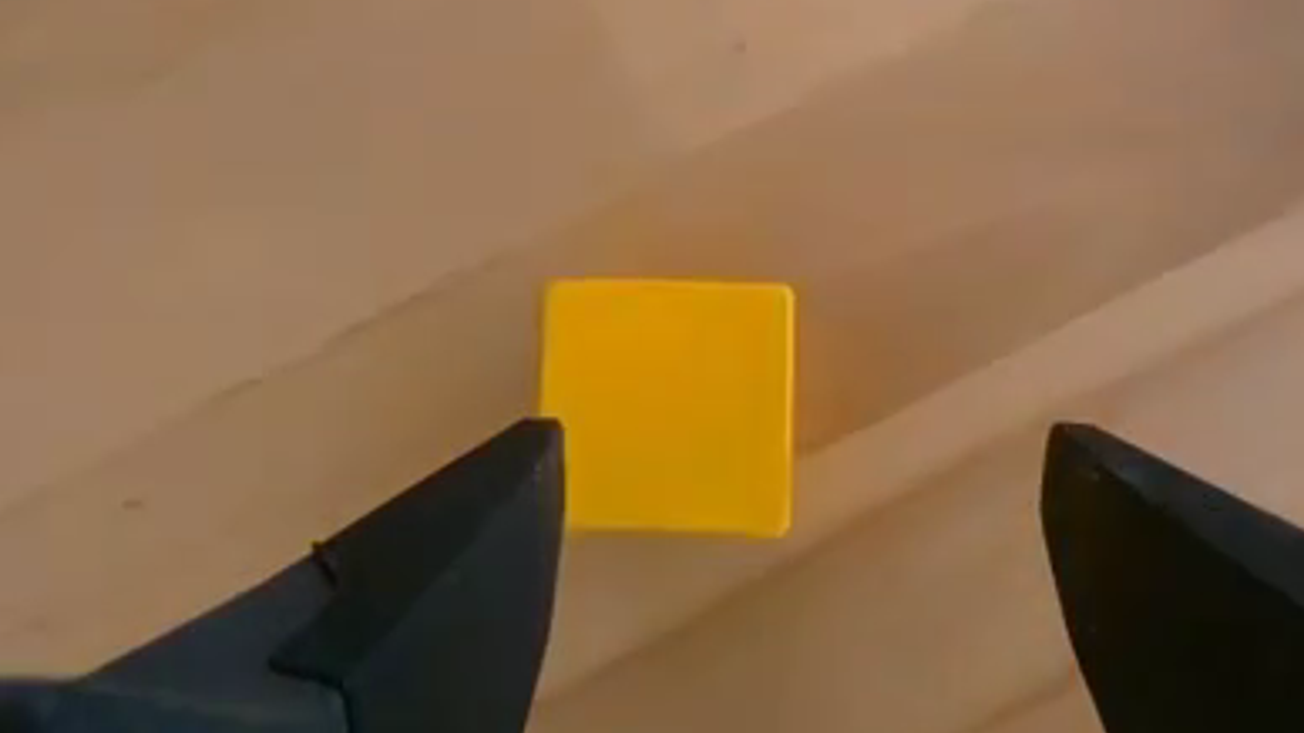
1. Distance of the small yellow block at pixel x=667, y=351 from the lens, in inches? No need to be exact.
5 inches
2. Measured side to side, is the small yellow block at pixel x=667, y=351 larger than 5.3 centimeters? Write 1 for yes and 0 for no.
0
